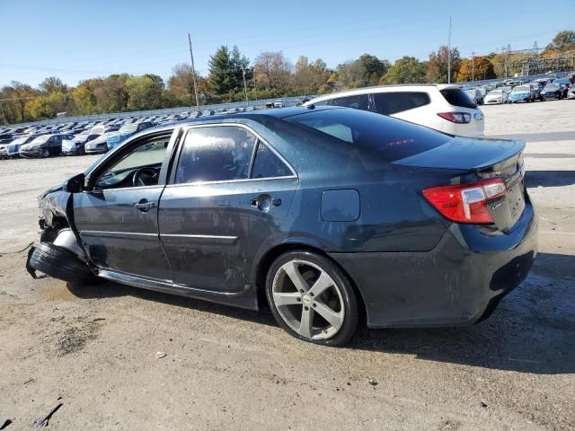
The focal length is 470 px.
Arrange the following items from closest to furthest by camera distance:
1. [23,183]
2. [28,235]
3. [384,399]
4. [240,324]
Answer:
[384,399] < [240,324] < [28,235] < [23,183]

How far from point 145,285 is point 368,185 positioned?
2271 millimetres

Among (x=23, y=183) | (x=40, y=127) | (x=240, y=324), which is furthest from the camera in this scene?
(x=40, y=127)

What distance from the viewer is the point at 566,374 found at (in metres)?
2.69

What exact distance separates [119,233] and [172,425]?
1.98m

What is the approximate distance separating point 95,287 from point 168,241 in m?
1.69

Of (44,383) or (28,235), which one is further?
(28,235)

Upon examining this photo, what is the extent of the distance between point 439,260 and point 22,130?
6521cm

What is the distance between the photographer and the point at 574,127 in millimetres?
16109

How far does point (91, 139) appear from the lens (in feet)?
105

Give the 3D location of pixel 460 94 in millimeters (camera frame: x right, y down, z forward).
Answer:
(2999, -2095, 8172)

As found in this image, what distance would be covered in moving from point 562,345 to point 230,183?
2.43 m

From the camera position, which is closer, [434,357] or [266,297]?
[434,357]

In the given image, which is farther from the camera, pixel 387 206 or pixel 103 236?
pixel 103 236

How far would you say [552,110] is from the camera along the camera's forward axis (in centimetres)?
2661

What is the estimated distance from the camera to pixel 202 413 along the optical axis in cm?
271

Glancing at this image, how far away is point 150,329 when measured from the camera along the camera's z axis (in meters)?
3.84

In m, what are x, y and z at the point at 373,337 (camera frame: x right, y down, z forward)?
(0.61, 0.86, 3.33)

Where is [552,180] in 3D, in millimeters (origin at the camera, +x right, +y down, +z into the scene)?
(4537, -606, 8055)

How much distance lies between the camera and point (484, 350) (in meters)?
3.02

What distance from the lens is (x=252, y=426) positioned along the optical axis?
8.36 ft

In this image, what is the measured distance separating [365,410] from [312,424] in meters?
0.30

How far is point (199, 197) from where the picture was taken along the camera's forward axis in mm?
3498
